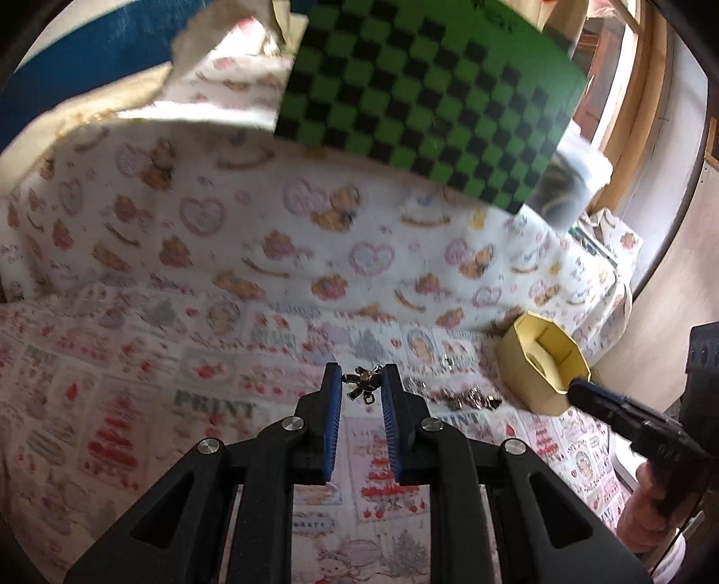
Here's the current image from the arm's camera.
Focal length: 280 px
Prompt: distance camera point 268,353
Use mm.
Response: Approximately 188 millimetres

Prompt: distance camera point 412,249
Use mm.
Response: Approximately 213 millimetres

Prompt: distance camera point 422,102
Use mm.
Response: Approximately 115 millimetres

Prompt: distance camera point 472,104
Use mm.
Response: Approximately 115 millimetres

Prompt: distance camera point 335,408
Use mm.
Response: Approximately 90 millimetres

